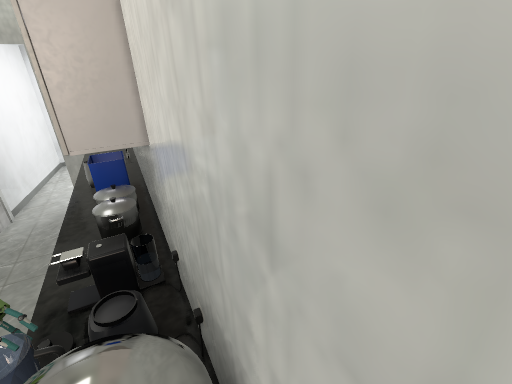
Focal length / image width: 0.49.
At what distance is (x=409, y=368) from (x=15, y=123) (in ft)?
19.995

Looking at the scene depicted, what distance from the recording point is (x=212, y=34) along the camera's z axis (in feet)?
0.879

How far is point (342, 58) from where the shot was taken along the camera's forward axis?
5.09 inches

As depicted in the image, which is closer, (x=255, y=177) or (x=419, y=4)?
(x=419, y=4)

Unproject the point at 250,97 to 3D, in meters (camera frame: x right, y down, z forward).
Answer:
(-0.005, -0.081, 0.225)

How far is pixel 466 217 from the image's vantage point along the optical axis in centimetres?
9.6

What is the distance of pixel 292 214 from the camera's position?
0.205 metres

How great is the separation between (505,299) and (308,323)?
0.156 m

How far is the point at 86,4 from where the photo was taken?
3.075 ft

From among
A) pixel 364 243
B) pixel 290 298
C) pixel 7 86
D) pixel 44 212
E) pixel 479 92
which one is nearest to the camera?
pixel 479 92

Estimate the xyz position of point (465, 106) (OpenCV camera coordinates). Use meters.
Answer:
(0.071, -0.029, 0.088)

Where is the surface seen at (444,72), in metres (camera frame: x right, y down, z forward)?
(0.066, -0.042, 0.092)

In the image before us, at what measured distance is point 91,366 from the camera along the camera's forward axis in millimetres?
453

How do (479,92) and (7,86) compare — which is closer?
(479,92)

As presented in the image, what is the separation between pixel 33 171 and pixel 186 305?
5.218 meters

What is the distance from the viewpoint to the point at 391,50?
107 mm

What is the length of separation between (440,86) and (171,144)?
628 millimetres

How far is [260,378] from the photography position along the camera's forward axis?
39.5cm

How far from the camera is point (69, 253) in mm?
1113

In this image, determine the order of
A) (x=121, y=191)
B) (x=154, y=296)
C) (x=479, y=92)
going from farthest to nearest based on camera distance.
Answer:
1. (x=121, y=191)
2. (x=154, y=296)
3. (x=479, y=92)

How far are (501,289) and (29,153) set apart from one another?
6.250 meters

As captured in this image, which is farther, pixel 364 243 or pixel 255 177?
pixel 255 177

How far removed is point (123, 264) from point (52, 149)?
616.8 cm
